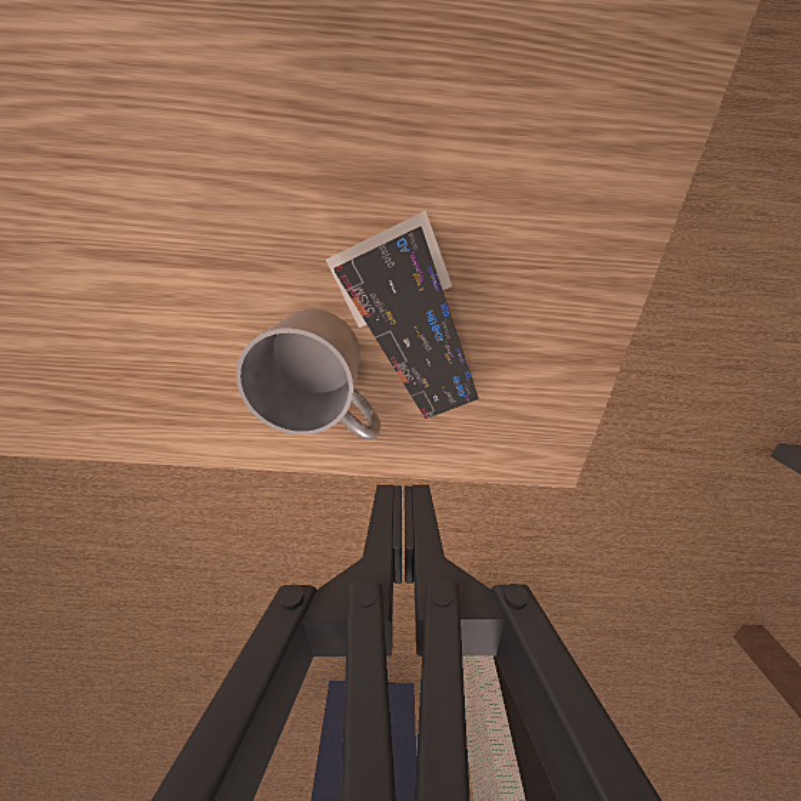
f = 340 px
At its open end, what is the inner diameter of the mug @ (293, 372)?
70 mm
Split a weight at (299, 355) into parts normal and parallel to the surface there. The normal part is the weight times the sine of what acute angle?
90 degrees
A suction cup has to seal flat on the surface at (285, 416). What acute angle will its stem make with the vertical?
89 degrees
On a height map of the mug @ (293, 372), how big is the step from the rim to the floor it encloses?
60 mm
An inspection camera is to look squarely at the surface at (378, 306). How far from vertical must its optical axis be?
28 degrees
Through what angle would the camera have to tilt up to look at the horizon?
64 degrees
